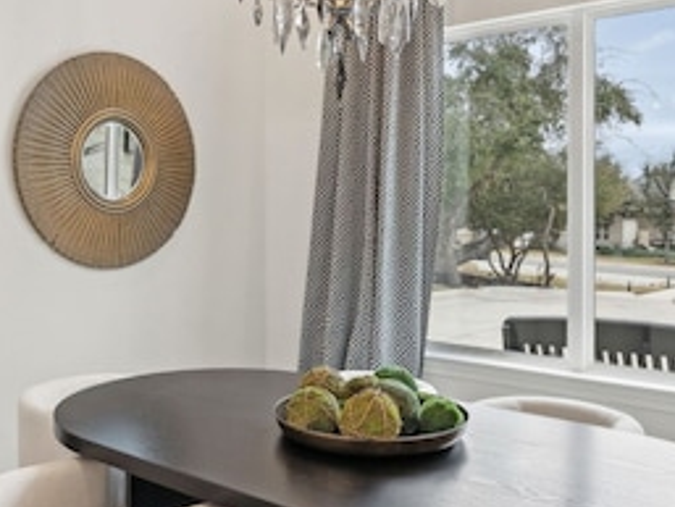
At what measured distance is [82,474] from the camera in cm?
194

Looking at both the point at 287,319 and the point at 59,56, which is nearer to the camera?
the point at 59,56

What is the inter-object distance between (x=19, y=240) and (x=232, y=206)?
1276 millimetres

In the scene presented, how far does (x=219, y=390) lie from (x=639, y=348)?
1.90 meters

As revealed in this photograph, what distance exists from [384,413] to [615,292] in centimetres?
199

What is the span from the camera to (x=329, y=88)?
4.07 meters

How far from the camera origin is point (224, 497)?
1621 millimetres

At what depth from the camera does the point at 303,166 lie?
4338mm

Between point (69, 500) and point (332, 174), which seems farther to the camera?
point (332, 174)

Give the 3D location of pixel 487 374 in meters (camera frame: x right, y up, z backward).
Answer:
(0.67, -0.55, -3.70)

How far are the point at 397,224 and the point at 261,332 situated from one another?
118 cm

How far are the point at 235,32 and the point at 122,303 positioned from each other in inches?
62.9

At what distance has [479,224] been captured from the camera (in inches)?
151

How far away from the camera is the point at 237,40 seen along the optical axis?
170 inches

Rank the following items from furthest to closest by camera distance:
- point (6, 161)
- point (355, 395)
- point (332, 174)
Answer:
point (332, 174)
point (6, 161)
point (355, 395)

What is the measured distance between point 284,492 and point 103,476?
2.06 feet

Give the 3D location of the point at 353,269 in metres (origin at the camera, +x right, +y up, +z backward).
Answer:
(0.07, -0.08, -3.91)

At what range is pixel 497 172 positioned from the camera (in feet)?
12.3

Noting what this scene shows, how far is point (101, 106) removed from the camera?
3.58 metres

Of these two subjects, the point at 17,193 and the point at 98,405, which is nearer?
the point at 98,405

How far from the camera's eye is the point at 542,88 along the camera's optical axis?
3605 millimetres

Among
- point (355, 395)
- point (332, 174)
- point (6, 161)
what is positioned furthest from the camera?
point (332, 174)

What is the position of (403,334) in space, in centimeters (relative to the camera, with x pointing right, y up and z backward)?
(29, -37, -370)
